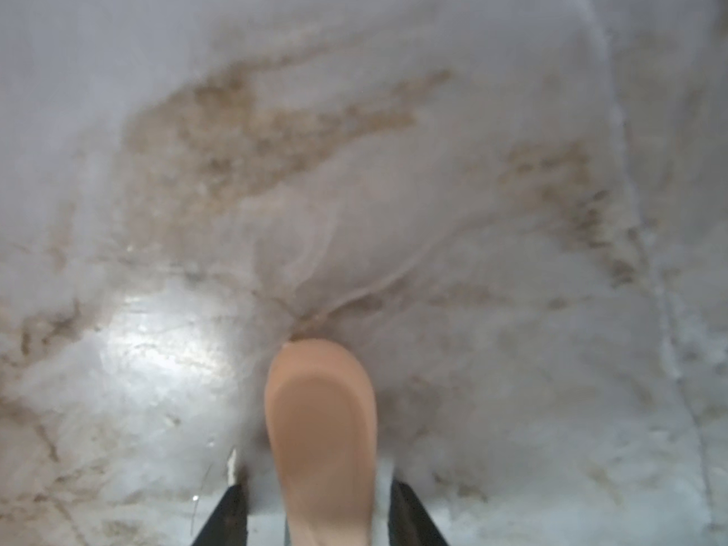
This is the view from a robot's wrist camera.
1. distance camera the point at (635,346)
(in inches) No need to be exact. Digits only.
3
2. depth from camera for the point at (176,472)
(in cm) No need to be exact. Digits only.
9
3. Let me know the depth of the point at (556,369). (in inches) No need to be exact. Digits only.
3
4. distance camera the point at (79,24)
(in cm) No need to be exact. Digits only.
6
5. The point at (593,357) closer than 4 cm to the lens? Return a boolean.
False
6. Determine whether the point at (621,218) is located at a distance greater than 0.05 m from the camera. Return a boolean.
True
